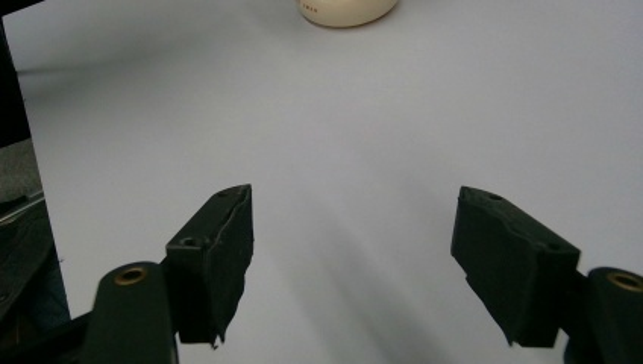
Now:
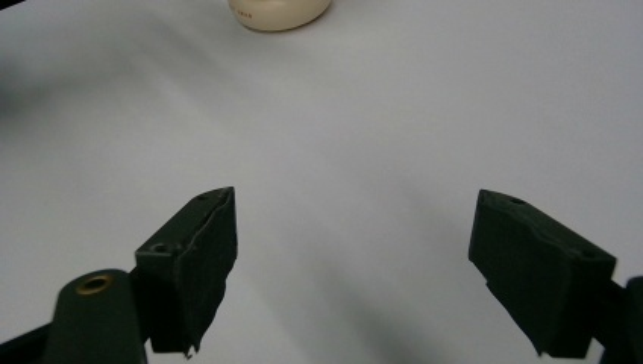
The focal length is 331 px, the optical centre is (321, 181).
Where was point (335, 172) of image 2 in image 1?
[396, 181]
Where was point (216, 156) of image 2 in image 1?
[275, 153]
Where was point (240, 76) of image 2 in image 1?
[301, 72]
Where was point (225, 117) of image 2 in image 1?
[285, 113]
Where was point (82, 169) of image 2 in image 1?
[147, 152]
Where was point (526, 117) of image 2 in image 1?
[608, 141]
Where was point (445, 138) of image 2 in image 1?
[513, 156]
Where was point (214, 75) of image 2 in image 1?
[275, 68]
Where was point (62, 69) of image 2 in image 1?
[131, 51]
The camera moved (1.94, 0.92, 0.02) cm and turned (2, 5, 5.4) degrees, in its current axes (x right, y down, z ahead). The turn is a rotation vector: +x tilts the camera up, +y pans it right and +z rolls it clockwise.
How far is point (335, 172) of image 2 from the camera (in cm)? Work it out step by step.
Same point in image 1: (396, 181)
Lens distortion: small
With the camera's turn undone = (396, 181) rotated by (-2, -5, -5.4) degrees = (366, 187)
Shift in x = 366 - 335 = 31 px
Pixels from centre = 366 - 321 = 45 px
Depth = (focal length · move right - pixels from centre · move ahead) / shift = (331 · 1.94 - 45 · 0.02) / 31 = (642.14 - 0.9) / 31 = 641.24 / 31 = 20.7 cm
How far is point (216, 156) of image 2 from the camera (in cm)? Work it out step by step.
Same point in image 1: (275, 153)
Lens distortion: small
With the camera's turn undone = (275, 153) rotated by (-2, -5, -5.4) degrees = (243, 170)
Shift in x = 243 - 216 = 27 px
Pixels from centre = 243 - 321 = -78 px
Depth = (focal length · move right - pixels from centre · move ahead) / shift = (331 · 1.94 - (-78) · 0.02) / 27 = (642.14 - (-1.56)) / 27 = 643.7 / 27 = 23.8 cm
